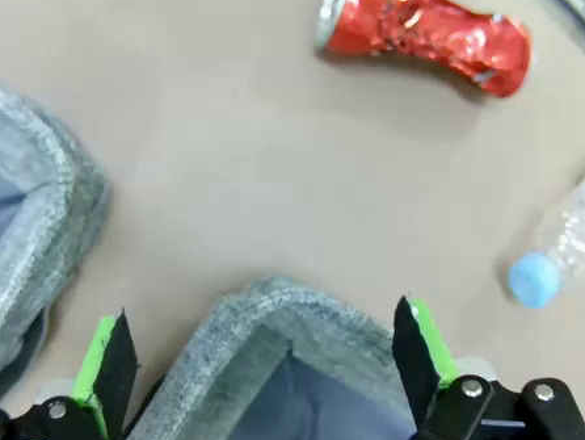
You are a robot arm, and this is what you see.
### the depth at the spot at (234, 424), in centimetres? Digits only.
23.4

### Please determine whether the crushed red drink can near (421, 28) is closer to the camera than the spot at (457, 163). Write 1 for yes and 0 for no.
1

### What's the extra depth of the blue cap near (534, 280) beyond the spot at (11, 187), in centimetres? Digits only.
3.7

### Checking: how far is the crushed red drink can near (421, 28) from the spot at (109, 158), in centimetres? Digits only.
18.4

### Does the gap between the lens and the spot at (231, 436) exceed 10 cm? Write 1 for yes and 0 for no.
1

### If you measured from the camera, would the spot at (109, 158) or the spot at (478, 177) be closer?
spot at (109, 158)

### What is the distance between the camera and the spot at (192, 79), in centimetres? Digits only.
25.5

